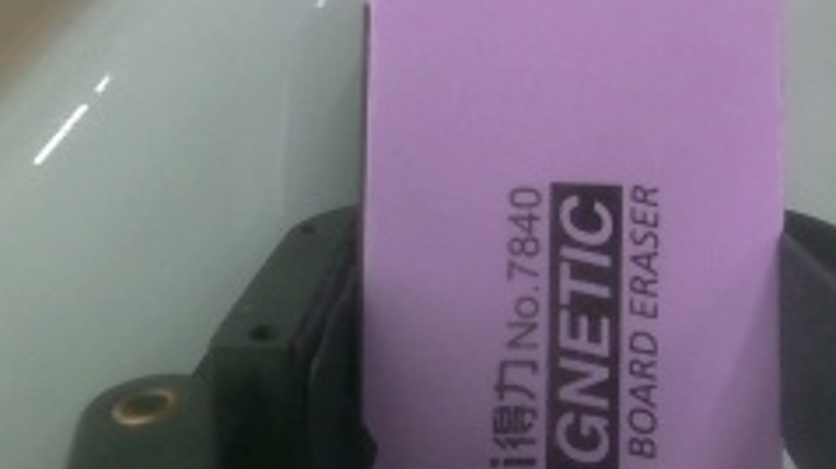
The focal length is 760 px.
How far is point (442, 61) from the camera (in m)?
0.083
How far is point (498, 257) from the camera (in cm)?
8.1
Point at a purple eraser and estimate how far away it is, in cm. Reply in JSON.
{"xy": [575, 197], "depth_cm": 8.3}
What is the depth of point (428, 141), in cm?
8.2
